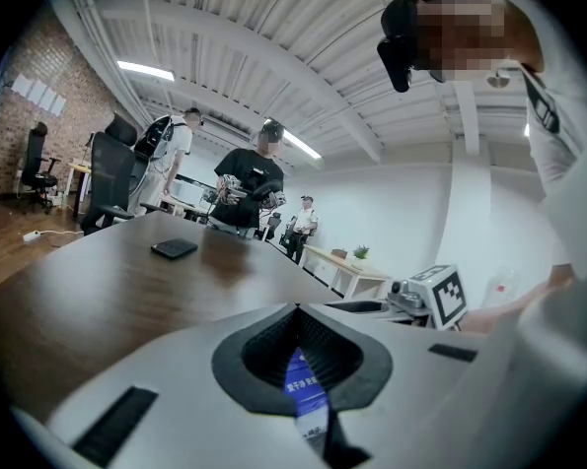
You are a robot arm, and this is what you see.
**Question:** How much distance separates the camera from the spot at pixel 195,150?
(A) 17.5 metres
(B) 8.7 metres
(C) 4.3 metres
**Answer:** C

**Question:** Distance of the spot at pixel 334,155 from camera < 5 metres?
(A) Yes
(B) No
**Answer:** A

**Question:** Find the distance between the spot at pixel 334,155 and the spot at pixel 380,265.
(A) 1.6 metres
(B) 2.8 metres
(C) 0.9 metres
(D) 0.5 metres
**Answer:** B

**Question:** Please compute the straight-line distance between the spot at pixel 296,180 and the spot at pixel 420,253.
(A) 5.9 metres
(B) 3.9 metres
**Answer:** B

**Question:** Estimate depth: the spot at pixel 380,265.
(A) 6.9 metres
(B) 2.1 metres
(C) 3.8 metres
**Answer:** B

**Question:** Estimate how far the spot at pixel 382,257 lies from the spot at pixel 419,142 in the physical scene.
(A) 2.1 metres
(B) 4.1 metres
(C) 2.9 metres
**Answer:** A

**Question:** Out of the spot at pixel 382,257 and the spot at pixel 296,180, which is closer in?
(A) the spot at pixel 296,180
(B) the spot at pixel 382,257
**Answer:** B

